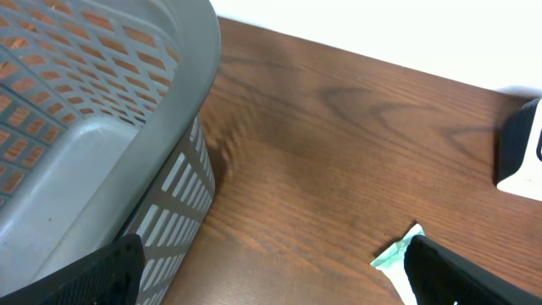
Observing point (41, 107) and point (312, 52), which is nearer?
point (41, 107)

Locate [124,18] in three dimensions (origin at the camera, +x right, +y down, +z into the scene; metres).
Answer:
(-0.112, -0.102, 0.205)

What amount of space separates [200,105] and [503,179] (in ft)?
1.42

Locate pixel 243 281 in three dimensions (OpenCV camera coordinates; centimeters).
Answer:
(-3.6, 16.3, 34.9)

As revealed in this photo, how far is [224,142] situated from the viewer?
415 millimetres

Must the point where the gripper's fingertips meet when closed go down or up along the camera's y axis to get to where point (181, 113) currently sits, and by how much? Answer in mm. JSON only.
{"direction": "up", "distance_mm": 54}

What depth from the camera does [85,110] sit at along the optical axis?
0.39 meters

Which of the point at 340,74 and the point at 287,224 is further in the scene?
the point at 340,74

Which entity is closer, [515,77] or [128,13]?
[128,13]

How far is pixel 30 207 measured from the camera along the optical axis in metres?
0.37

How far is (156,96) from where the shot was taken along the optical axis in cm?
29.5

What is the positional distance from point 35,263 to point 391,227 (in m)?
0.47

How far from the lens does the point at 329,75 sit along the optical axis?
46.0 cm

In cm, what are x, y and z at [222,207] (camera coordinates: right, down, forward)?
(-6.9, 7.6, 38.1)

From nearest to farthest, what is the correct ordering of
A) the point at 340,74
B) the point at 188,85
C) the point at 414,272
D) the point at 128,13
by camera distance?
1. the point at 414,272
2. the point at 188,85
3. the point at 128,13
4. the point at 340,74

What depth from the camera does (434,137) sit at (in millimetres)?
423

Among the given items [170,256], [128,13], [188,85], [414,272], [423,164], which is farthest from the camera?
[423,164]

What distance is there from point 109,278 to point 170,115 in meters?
0.08

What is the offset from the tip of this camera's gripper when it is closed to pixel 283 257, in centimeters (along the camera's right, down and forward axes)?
(1.6, 10.3, 26.4)

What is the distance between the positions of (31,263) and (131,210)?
0.34 meters

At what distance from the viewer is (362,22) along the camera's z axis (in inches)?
16.70

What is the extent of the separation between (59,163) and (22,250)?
118 mm

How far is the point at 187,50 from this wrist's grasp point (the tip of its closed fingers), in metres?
0.11

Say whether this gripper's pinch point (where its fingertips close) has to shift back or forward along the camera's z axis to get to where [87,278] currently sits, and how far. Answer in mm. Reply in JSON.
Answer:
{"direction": "back", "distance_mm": 25}

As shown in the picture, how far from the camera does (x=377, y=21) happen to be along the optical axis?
0.41 m

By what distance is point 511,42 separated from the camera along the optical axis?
377 millimetres

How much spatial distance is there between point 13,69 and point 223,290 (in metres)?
0.34
